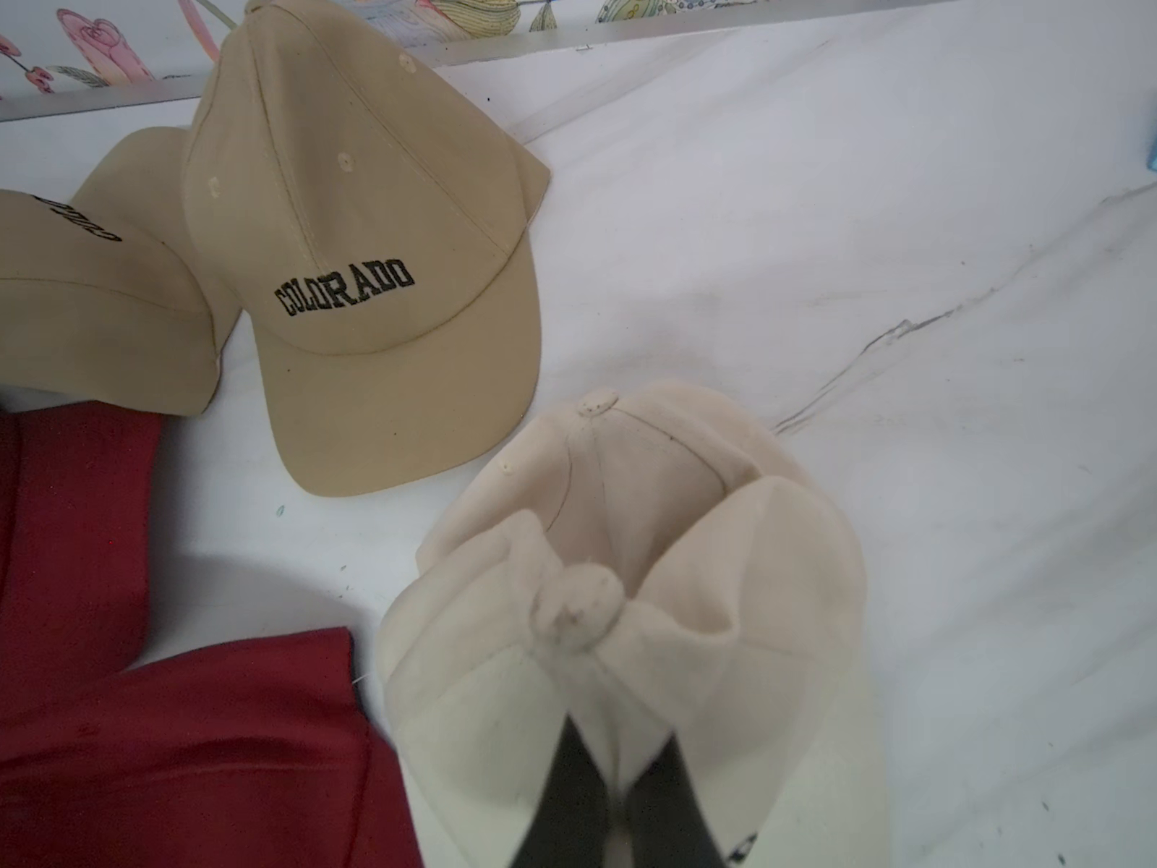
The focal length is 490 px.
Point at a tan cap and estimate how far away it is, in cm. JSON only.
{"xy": [362, 197], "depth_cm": 23.5}
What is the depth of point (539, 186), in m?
0.30
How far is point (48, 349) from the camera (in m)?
0.23
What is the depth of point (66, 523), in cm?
24.9
